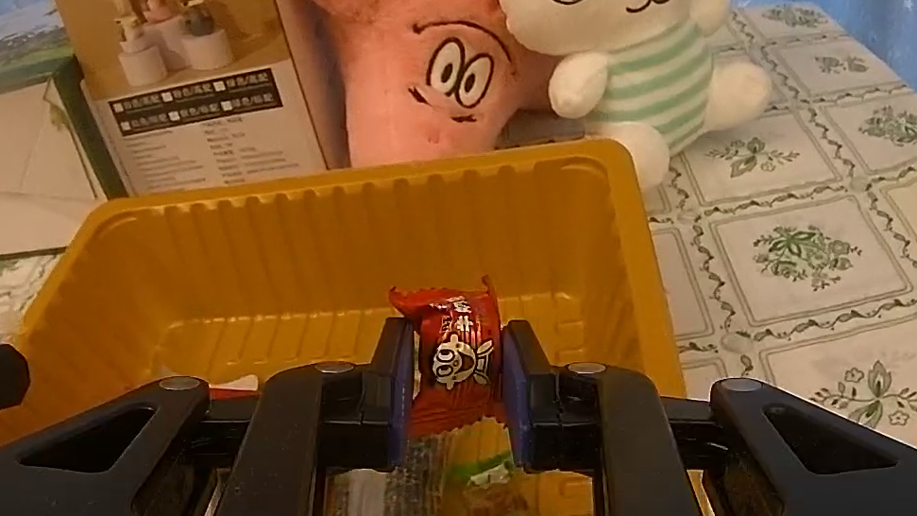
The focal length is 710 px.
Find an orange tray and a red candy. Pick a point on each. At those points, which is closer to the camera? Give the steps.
Orange tray: pixel (256, 280), depth ~ 34.0 cm
Red candy: pixel (455, 322), depth ~ 14.1 cm
Comparison: 14.1 < 34.0
Closer to the camera: red candy
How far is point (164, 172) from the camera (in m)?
0.42
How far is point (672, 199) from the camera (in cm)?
36.5
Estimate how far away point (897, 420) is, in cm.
22.7
